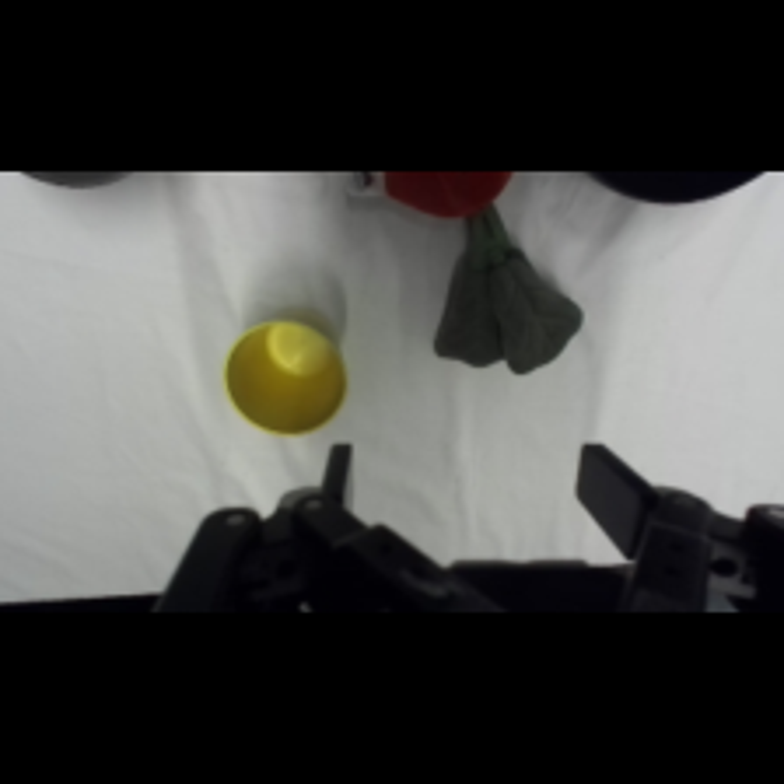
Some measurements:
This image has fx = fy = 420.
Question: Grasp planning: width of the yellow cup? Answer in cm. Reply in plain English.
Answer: Close to 8.7 centimeters.

